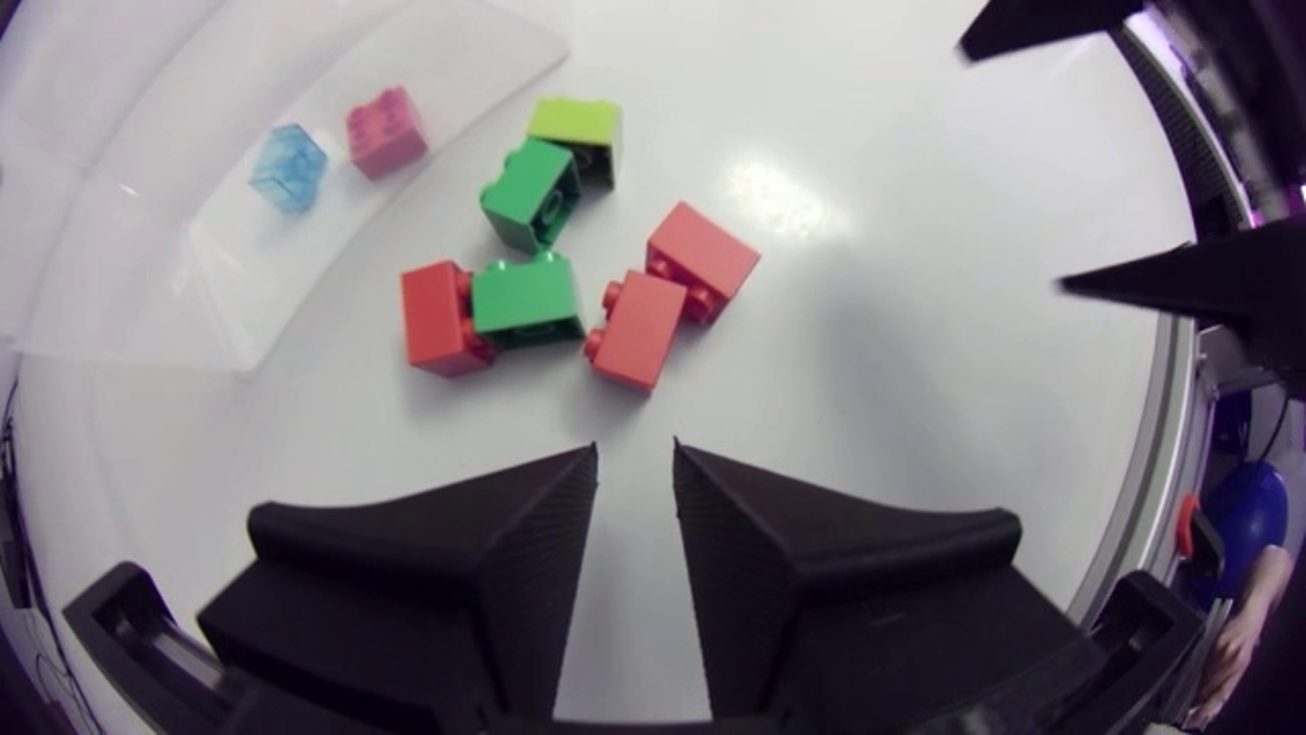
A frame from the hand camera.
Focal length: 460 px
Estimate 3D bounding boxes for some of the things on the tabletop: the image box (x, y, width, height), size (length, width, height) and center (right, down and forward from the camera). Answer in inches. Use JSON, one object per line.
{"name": "red toy brick", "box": [402, 261, 92, 117], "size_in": [1.3, 0.9, 1.2], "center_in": [-2.7, -0.5, 5.8]}
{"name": "lime green toy brick", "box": [471, 253, 113, 96], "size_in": [1.3, 0.9, 1.2], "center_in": [-1.6, -0.8, 5.9]}
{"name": "lime green toy brick", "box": [529, 98, 93, 88], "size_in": [1.3, 0.8, 1.2], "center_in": [-1.1, -3.3, 6.3]}
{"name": "red toy brick", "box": [347, 86, 79, 94], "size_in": [1.3, 1.3, 1.0], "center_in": [-4.6, -4.0, 6.4]}

